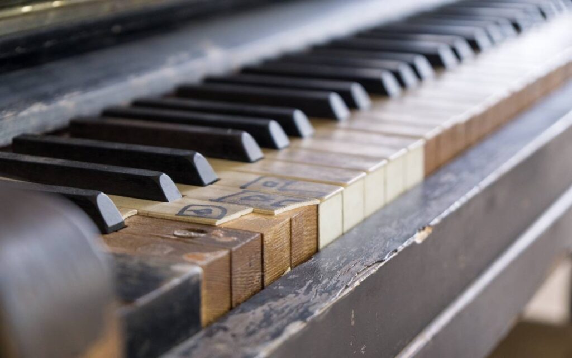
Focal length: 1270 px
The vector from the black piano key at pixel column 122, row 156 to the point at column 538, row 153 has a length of 22.7 centimetres.
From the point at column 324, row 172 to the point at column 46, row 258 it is 19.2 centimetres.
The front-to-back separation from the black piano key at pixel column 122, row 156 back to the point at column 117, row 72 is 10.9 centimetres.
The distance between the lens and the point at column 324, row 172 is 50.7 centimetres.
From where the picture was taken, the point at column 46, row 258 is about 33.3 centimetres away.
